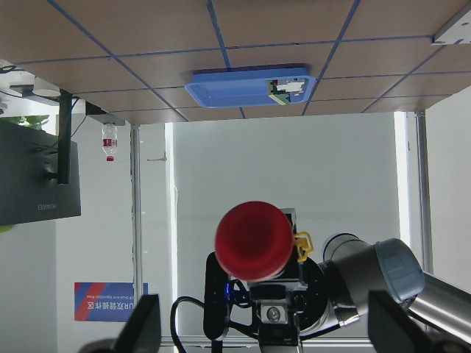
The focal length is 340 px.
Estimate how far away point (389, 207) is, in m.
2.533
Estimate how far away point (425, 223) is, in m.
1.362
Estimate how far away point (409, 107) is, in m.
1.321
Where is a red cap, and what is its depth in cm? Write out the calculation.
Position in the image: (253, 240)
Edges: (251, 201), (256, 281)
Size in pixels = sqrt((256 - 251)**2 + (281 - 201)**2) = 80 px
Actual size ~ 5.0 cm
Distance = focal length * actual size / size in pixels = 340 * 5.0 / 80 = 21.2 cm
